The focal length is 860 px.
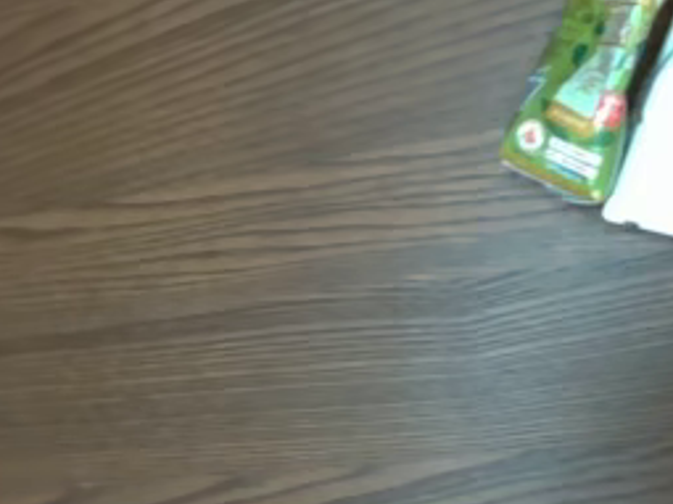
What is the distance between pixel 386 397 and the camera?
0.447 metres

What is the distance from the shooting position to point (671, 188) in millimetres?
383

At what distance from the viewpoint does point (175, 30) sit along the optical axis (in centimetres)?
49.5

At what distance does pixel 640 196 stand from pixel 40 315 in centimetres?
34.4

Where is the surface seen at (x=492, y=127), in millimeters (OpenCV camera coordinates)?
(80, -64, 435)

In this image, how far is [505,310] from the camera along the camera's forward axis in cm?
43.0

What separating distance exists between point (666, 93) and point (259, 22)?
223mm

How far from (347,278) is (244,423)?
0.323 ft

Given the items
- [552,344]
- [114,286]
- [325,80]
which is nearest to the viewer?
[552,344]

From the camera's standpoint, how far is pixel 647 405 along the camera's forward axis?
0.406 metres

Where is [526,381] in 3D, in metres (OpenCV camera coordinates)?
(0.096, 0.065, 0.425)

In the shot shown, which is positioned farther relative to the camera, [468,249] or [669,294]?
[468,249]

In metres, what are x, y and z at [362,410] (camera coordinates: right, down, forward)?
(0.015, 0.083, 0.451)

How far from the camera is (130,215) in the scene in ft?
1.637

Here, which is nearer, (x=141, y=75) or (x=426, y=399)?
(x=426, y=399)

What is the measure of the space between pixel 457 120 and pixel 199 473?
0.784 feet

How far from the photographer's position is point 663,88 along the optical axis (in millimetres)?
384

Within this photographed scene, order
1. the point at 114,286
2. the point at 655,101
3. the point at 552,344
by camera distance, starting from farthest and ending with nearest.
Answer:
the point at 114,286
the point at 552,344
the point at 655,101

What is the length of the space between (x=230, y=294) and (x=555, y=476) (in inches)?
7.75

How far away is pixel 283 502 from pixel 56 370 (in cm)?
15.7

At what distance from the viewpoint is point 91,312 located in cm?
50.5

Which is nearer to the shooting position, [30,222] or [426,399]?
[426,399]

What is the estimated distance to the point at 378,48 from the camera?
456mm
